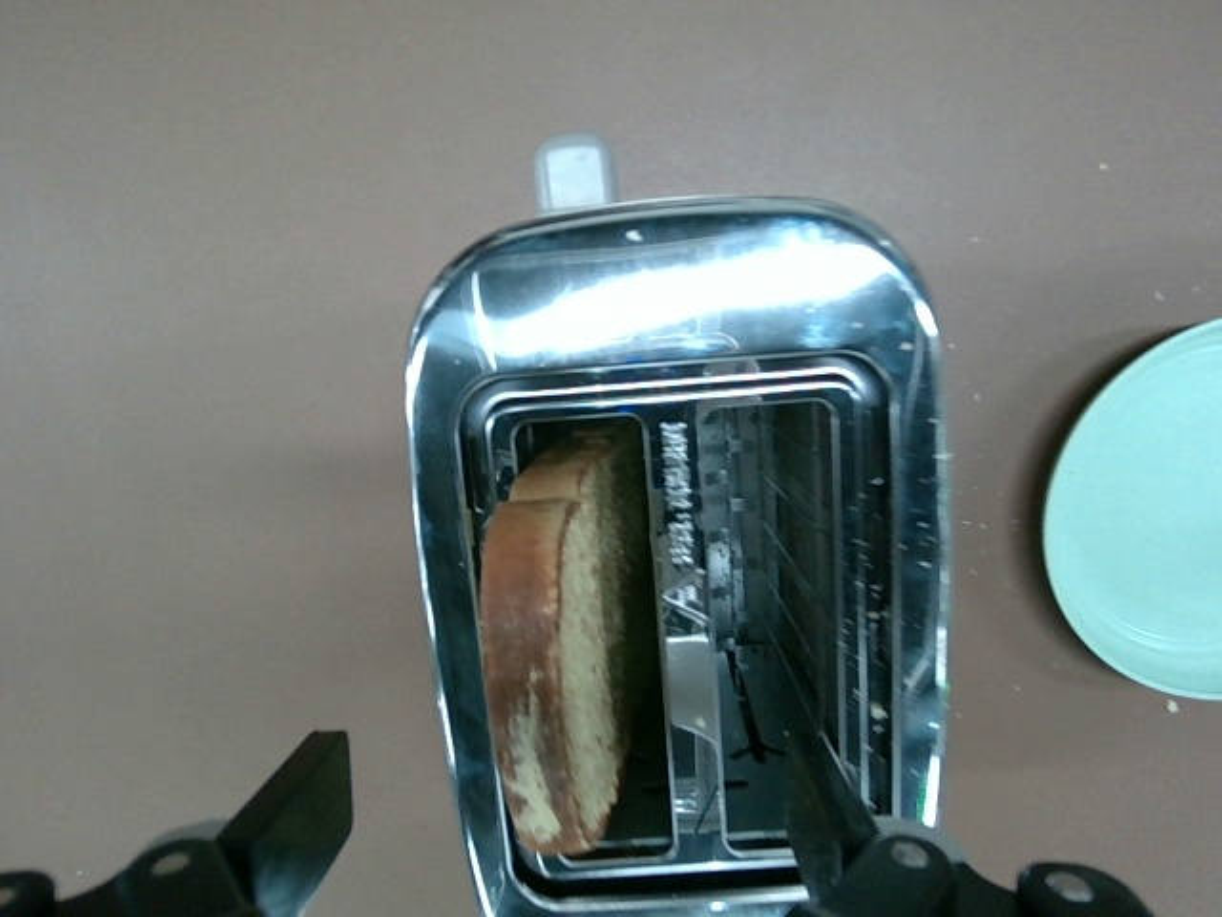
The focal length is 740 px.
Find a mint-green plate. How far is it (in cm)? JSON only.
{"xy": [1146, 516], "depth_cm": 38.1}
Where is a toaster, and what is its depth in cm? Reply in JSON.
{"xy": [671, 308], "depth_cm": 19.3}
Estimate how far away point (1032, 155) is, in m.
0.357
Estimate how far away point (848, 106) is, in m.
0.355
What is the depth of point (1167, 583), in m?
0.388
